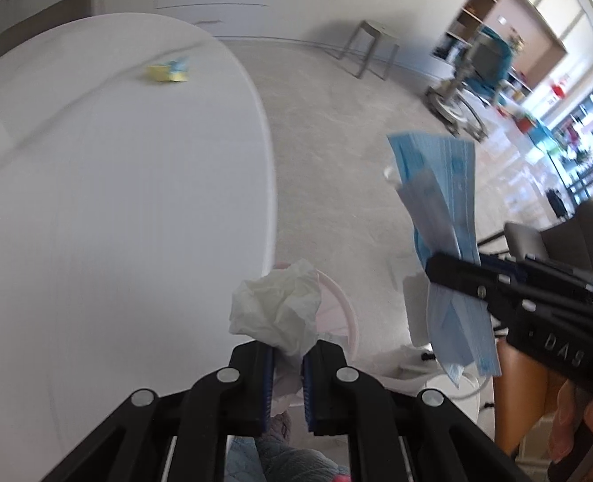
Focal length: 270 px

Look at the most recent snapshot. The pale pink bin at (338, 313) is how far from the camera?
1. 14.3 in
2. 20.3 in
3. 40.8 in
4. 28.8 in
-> 2. 20.3 in
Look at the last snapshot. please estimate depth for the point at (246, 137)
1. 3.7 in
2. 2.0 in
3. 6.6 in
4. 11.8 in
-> 4. 11.8 in
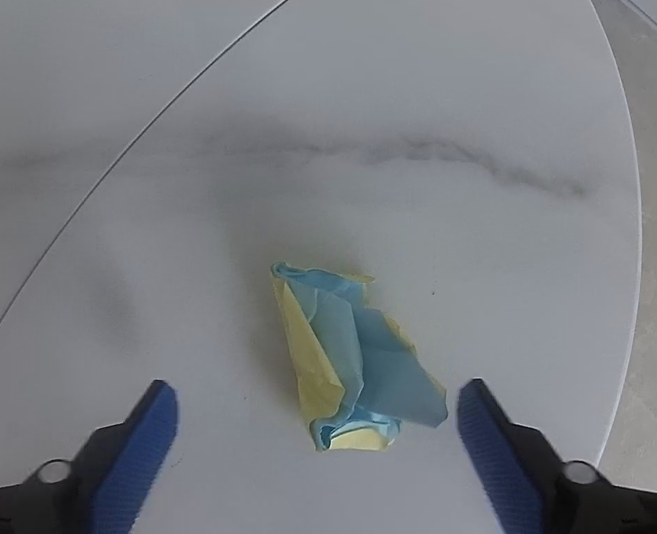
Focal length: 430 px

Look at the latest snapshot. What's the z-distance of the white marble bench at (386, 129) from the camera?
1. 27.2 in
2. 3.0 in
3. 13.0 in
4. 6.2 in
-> 4. 6.2 in
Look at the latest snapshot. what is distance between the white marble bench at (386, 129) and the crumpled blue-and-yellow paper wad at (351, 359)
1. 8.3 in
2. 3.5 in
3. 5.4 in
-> 2. 3.5 in
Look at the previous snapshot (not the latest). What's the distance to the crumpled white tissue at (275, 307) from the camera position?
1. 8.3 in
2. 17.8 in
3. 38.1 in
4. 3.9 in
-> 4. 3.9 in
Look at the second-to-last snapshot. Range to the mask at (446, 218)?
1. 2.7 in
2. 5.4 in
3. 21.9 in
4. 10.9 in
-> 2. 5.4 in
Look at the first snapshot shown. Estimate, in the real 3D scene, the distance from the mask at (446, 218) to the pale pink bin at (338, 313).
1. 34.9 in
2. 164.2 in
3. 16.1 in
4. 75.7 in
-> 3. 16.1 in
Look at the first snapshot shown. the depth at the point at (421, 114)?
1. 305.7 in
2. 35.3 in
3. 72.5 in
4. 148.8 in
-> 3. 72.5 in
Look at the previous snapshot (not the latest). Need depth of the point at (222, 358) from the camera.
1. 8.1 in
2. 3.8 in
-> 1. 8.1 in
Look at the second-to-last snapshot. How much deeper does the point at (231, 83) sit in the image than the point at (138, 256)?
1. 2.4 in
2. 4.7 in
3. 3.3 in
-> 2. 4.7 in
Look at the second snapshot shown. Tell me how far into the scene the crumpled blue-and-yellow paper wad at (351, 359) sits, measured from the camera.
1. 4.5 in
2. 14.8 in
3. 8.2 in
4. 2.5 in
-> 1. 4.5 in
